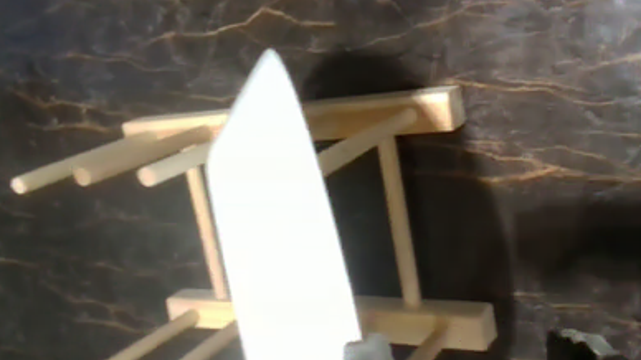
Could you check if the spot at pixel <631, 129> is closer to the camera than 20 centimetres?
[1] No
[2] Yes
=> 1
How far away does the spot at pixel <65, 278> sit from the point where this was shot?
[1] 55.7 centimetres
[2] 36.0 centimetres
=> 1
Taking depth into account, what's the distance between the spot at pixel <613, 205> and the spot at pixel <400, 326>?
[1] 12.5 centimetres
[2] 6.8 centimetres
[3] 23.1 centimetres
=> 1
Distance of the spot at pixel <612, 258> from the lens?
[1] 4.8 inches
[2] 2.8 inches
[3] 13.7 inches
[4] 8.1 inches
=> 3
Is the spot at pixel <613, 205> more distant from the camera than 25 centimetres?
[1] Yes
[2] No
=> 1
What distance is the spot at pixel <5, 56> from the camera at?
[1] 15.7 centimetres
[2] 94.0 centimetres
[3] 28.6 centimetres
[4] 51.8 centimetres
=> 4
